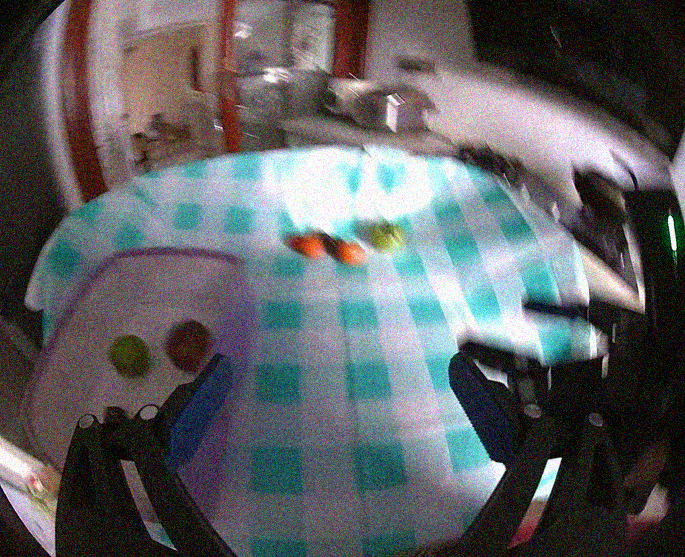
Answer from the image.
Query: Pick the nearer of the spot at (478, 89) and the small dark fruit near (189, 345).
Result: The small dark fruit near (189, 345).
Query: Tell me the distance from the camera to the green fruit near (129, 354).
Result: 25.6 centimeters.
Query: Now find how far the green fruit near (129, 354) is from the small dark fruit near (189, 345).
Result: 9.9 centimeters.
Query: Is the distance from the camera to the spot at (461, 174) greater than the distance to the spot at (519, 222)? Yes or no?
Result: Yes.
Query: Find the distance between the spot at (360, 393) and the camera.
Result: 31.2 centimeters.
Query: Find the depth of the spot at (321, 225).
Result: 55.1 centimeters.
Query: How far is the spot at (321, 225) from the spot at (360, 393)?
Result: 35.9 centimeters.
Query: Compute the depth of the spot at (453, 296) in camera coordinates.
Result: 44.8 centimeters.
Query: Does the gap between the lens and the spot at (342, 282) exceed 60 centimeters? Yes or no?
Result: No.
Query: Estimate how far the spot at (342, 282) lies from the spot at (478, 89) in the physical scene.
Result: 110.7 centimeters.
